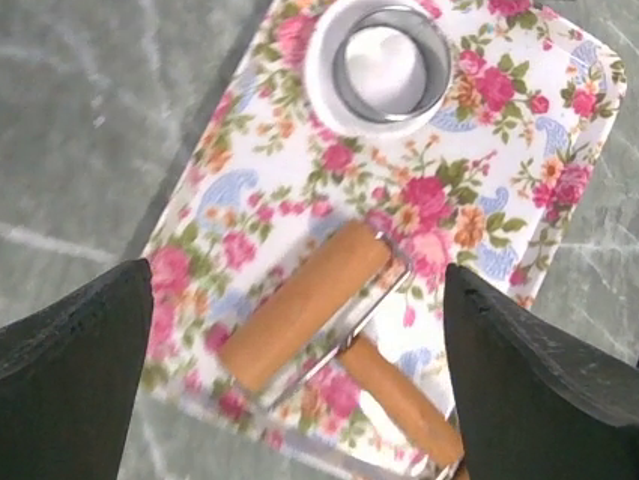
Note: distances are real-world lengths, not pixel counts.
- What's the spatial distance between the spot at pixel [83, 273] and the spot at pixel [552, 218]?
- 27.3 centimeters
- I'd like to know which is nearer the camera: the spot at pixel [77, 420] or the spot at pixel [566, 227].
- The spot at pixel [77, 420].
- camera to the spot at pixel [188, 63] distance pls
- About 35.3 centimeters.
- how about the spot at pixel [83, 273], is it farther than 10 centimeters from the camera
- Yes
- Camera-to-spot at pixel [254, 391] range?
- It's roughly 36.1 centimeters from the lens.
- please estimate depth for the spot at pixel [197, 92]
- Around 35.5 centimeters.
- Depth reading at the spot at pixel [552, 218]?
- Estimated at 39.2 centimeters.
